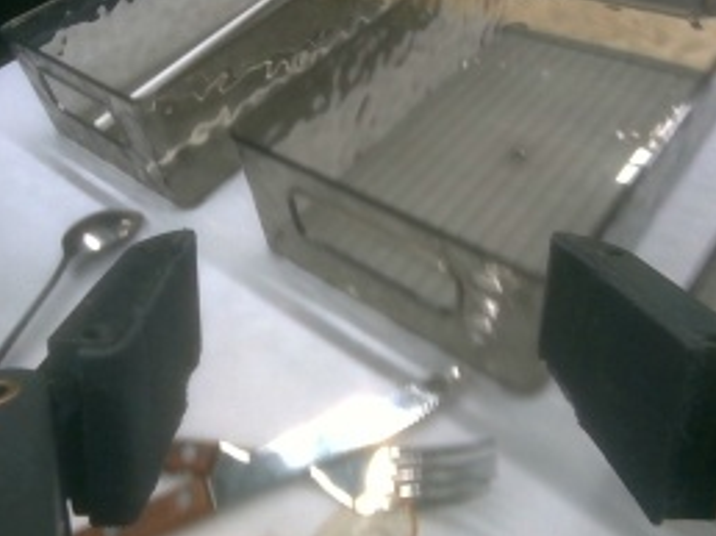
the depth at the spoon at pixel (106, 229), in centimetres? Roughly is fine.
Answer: 33 cm.
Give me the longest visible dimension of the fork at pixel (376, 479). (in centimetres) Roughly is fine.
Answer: 6 cm.
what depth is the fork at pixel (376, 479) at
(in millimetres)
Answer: 225 mm.
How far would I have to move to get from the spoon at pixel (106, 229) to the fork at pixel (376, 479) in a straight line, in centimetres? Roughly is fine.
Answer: 20 cm.
